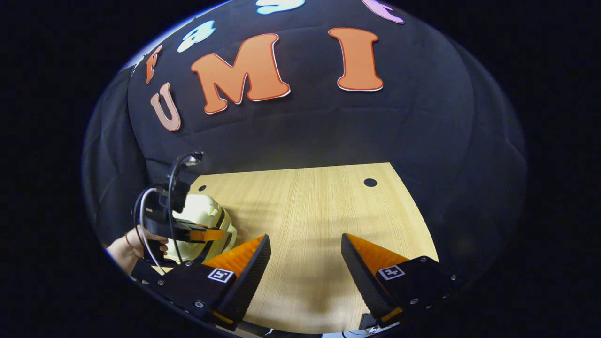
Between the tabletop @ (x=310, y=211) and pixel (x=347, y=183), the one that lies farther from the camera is pixel (x=347, y=183).
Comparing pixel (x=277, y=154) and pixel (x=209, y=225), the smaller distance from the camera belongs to pixel (x=209, y=225).
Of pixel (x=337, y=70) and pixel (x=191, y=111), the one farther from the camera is pixel (x=191, y=111).
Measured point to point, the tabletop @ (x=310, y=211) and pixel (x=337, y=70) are 52 cm apart.
